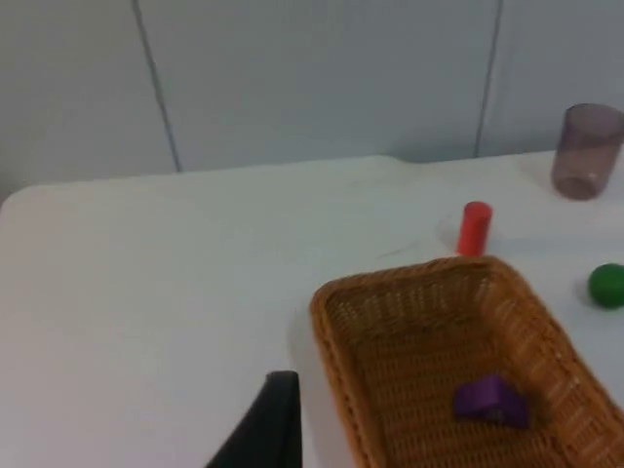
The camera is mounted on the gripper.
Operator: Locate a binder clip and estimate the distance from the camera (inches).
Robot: No binder clip in this image
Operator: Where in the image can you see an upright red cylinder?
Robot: [475, 227]
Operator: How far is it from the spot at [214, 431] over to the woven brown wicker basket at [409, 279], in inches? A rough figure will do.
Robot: About 9 inches
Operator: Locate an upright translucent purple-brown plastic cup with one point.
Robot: [588, 152]
